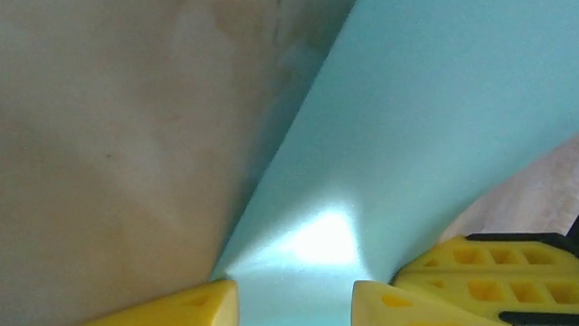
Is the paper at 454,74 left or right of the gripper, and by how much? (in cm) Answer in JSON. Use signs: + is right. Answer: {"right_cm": 4.0}
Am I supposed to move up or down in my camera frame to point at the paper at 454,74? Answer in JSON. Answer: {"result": "up"}
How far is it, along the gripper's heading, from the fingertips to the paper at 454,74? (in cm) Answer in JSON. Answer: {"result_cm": 3.1}
